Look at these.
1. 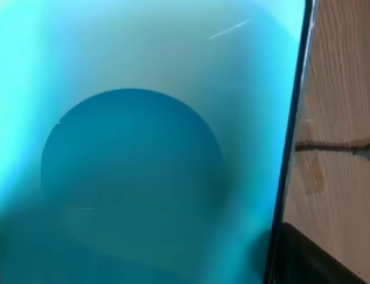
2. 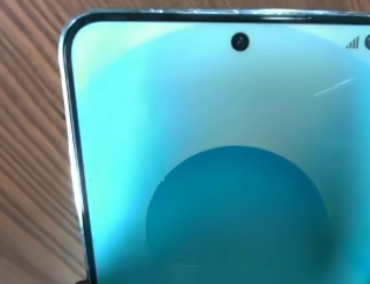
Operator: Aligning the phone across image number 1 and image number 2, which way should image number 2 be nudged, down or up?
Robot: Up
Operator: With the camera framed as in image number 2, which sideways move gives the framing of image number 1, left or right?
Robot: Right
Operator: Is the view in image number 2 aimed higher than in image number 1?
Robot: Yes
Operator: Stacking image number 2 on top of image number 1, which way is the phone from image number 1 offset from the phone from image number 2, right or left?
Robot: Left
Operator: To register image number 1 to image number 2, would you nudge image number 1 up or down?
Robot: Down
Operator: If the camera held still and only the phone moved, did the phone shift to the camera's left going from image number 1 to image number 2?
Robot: No
